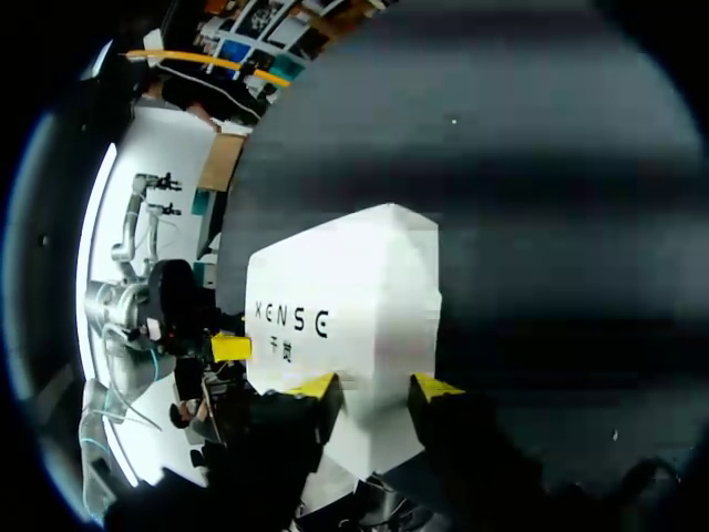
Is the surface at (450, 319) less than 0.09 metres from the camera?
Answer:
nope
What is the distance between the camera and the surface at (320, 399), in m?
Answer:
About 0.078 metres.
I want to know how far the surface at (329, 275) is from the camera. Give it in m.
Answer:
Approximately 0.118 metres.
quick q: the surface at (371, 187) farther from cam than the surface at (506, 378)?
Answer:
yep
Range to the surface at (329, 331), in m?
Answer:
0.114 metres, roughly.
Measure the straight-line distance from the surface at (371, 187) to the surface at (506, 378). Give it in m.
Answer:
0.159 metres
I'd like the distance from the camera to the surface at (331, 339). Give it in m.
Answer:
It's roughly 0.112 metres from the lens.
